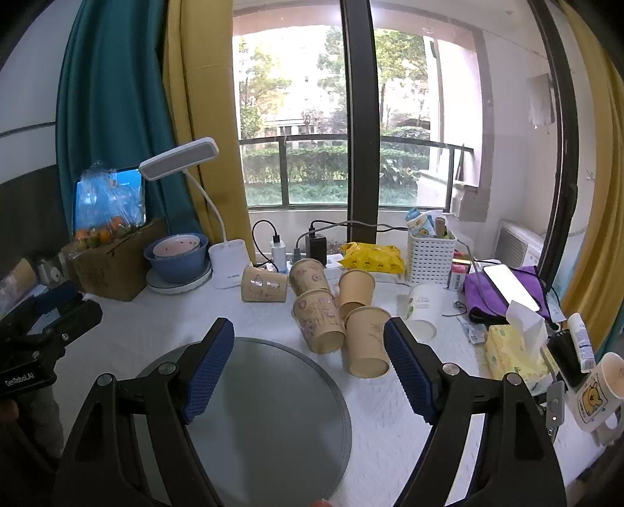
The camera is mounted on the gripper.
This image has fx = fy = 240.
Quick check: how far is the white desk lamp at pixel (230, 265) from the round grey tray at pixel (269, 409)? Answer: Approx. 36.0 centimetres
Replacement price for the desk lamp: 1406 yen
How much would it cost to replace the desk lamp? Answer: 1406 yen
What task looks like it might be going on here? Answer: Possibly gathering paper cups
Which lies at the greater depth: the white desk lamp at pixel (230, 265) or the white paper cup at pixel (423, 310)? Answer: The white desk lamp
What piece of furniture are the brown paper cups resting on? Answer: Table
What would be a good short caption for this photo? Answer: Gripper over a cluttered windowside table
